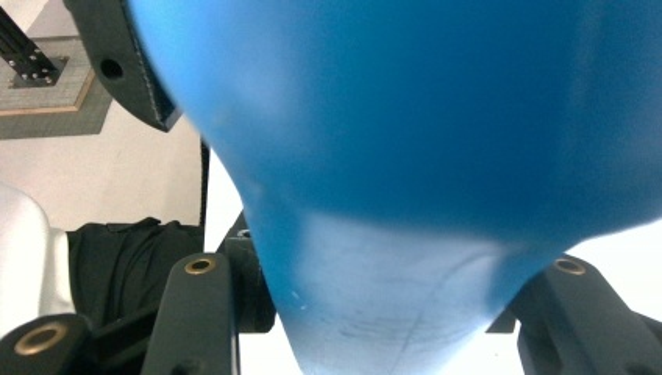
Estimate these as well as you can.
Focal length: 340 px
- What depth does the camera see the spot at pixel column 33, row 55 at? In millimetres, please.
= 1228
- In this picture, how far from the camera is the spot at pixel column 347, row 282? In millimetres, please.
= 61
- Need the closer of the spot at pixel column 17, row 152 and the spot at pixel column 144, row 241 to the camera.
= spot at pixel column 144, row 241
